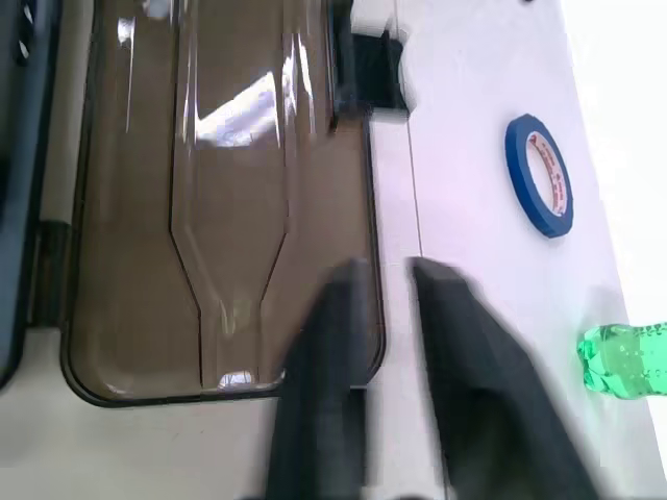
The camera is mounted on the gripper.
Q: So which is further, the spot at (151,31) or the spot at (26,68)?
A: spot at (151,31)
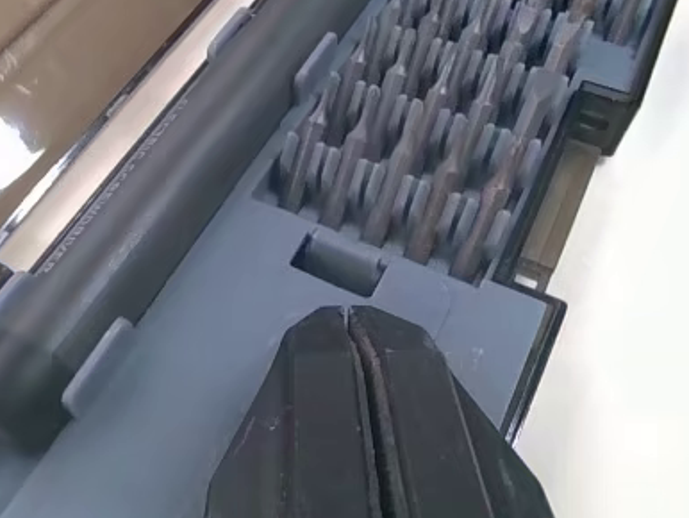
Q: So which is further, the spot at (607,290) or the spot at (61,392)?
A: spot at (607,290)
